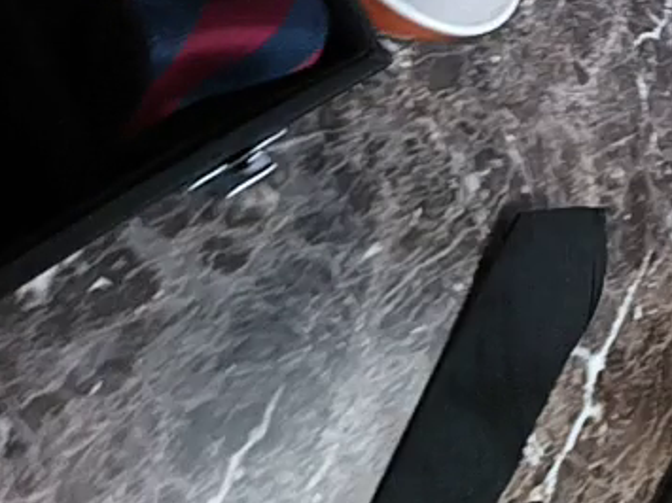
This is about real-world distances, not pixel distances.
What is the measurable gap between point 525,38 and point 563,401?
8.08 inches

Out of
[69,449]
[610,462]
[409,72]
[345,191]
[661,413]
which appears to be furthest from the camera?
[661,413]

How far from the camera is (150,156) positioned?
16.1 cm

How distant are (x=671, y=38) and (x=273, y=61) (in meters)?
0.428

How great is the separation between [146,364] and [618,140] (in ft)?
1.055

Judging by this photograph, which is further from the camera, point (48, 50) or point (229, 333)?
point (229, 333)

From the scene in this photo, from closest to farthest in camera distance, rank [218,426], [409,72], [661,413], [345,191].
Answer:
[218,426] < [345,191] < [409,72] < [661,413]

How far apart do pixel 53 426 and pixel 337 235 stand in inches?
5.25

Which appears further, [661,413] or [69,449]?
[661,413]

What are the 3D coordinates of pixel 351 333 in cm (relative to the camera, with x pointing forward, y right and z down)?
(26.2, 0.6, 3.3)

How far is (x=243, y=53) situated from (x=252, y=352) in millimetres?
118

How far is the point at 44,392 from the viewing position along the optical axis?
7.72 inches

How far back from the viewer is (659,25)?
45.3 centimetres

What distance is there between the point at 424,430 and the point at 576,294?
0.410 ft

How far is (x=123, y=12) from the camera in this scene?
142mm

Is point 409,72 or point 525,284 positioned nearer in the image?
point 409,72

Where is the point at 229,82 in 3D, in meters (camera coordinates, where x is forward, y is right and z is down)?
(0.168, -0.028, -0.045)

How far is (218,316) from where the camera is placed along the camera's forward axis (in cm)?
23.3

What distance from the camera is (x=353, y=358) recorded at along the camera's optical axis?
0.262 metres

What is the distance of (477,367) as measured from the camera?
29.6 cm

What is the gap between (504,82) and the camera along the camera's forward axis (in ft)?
1.097

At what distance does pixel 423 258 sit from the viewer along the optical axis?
0.288 meters

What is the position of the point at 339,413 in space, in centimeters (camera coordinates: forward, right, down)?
(25.5, 0.1, 6.5)
